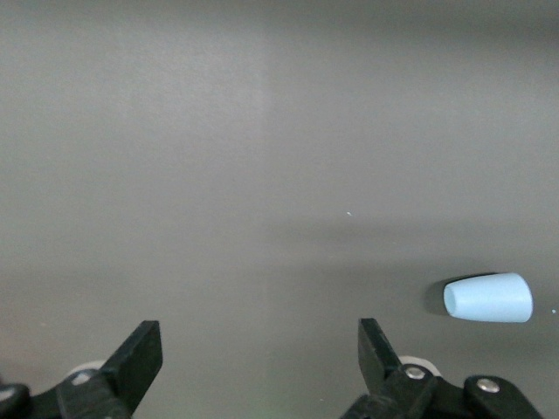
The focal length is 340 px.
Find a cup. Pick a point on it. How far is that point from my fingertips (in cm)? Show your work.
Where the fingertips would meet: pixel (260, 341), depth ≈ 16.4 cm
Cup: pixel (489, 298), depth ≈ 51.9 cm
Forward = object depth - fingertip depth = 51.9 - 16.4 = 35.5 cm
Right of the fingertips ≈ 33.1 cm
Down from the fingertips ≈ 7.0 cm
Distance = √(forward² + right² + down²) = √(35.5² + 33.1² + 7.0²) = 49.0 cm
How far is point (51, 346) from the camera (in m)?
0.580
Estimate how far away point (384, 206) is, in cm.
54.4
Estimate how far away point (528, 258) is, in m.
0.569
